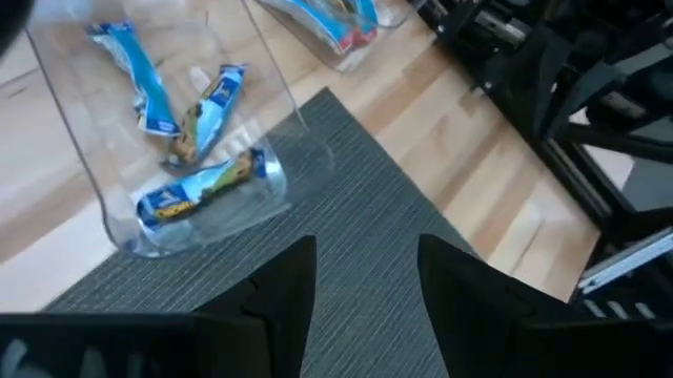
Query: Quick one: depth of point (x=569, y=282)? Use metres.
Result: 0.500
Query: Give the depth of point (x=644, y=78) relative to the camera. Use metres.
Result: 0.279
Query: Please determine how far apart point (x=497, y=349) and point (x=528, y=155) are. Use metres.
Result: 0.544
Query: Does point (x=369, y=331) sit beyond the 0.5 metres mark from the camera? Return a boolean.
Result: false
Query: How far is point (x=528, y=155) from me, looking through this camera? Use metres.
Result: 0.529
